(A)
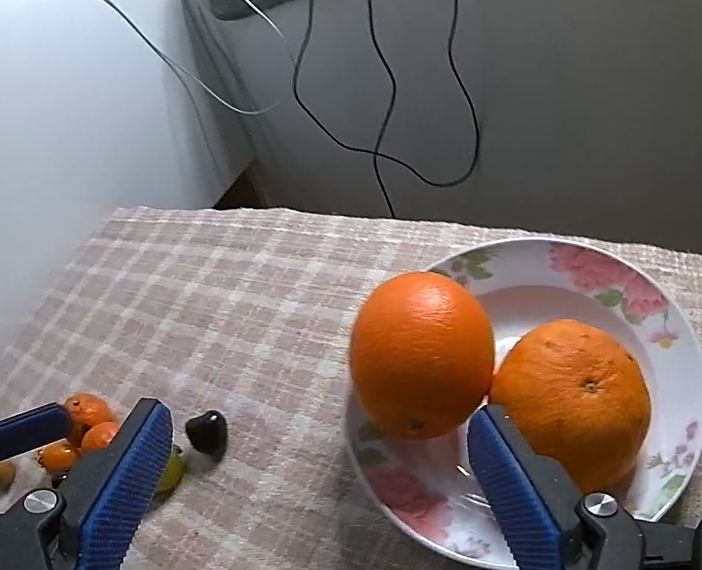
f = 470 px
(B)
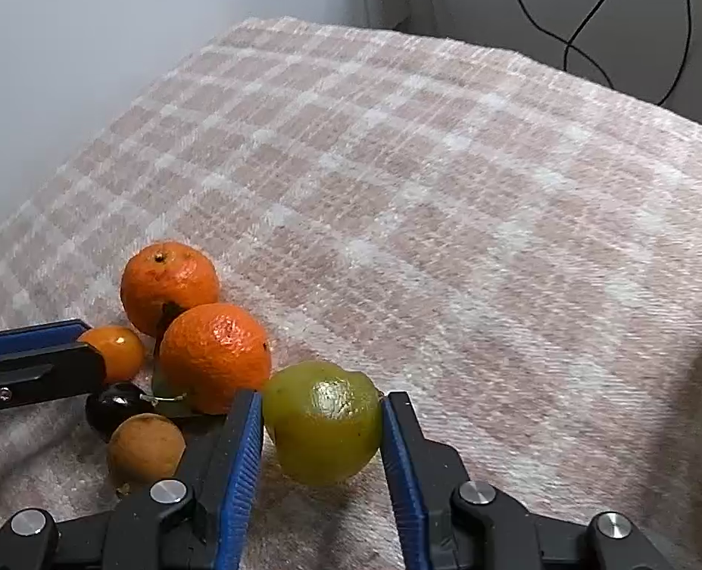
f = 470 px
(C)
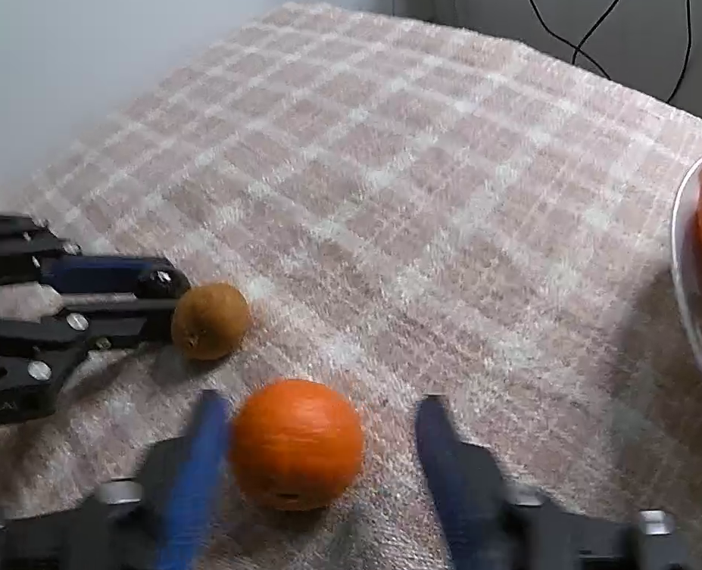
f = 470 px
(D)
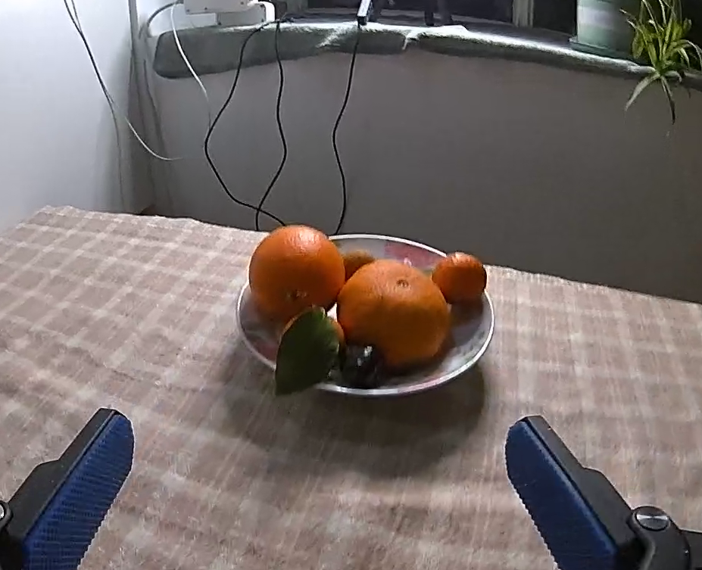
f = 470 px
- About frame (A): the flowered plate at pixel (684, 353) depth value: 18.3 cm
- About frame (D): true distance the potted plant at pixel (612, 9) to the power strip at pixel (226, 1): 59.3 cm
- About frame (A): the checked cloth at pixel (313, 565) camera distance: 19.6 cm
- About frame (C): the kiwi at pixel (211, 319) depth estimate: 16.4 cm
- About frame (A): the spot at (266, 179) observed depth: 77.9 cm
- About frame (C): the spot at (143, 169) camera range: 26.4 cm
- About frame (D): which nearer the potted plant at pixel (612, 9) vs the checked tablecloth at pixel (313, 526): The checked tablecloth
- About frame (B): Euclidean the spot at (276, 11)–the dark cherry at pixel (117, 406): 42.6 cm
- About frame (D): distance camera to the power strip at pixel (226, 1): 62.3 cm
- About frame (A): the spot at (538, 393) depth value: 16.3 cm
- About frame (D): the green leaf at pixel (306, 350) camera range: 25.4 cm
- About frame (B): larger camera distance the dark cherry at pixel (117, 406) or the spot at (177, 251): The spot at (177, 251)
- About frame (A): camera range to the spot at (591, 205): 56.9 cm
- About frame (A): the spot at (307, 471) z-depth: 23.3 cm
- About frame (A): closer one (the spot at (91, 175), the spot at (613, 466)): The spot at (613, 466)
